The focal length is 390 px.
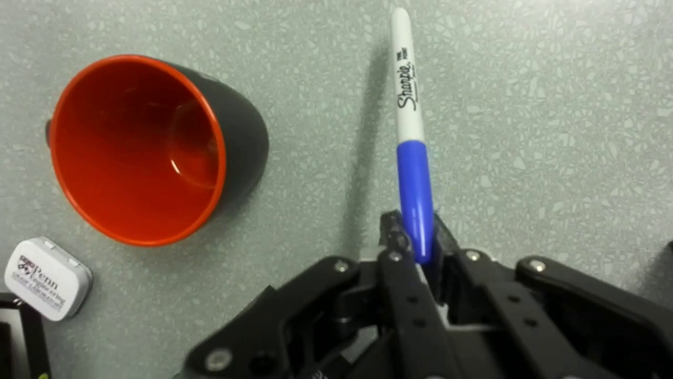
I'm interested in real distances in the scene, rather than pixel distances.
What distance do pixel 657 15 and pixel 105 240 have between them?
1.247 ft

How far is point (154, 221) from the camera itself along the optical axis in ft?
0.67

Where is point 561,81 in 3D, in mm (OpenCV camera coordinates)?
(127, -62, 219)

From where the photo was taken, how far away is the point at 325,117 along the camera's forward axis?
246mm

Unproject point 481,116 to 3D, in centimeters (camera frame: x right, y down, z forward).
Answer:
(8.5, -4.4, 23.0)

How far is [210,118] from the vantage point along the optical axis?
0.530 ft

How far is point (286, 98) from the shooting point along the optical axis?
0.813ft

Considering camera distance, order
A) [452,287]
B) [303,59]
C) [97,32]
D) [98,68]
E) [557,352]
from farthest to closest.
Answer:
[97,32] > [303,59] > [98,68] > [452,287] > [557,352]

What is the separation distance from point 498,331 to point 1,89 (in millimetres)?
360

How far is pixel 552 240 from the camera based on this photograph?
236mm

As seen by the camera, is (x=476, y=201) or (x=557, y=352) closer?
(x=557, y=352)

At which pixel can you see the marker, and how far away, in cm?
(409, 123), 17.6 cm

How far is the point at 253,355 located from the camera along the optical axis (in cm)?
8.6

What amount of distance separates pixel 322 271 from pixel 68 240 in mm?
273

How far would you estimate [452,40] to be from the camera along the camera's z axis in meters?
0.23

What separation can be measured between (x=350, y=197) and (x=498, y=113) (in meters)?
0.10

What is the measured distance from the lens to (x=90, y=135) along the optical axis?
195 millimetres

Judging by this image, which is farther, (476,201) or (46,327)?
(46,327)
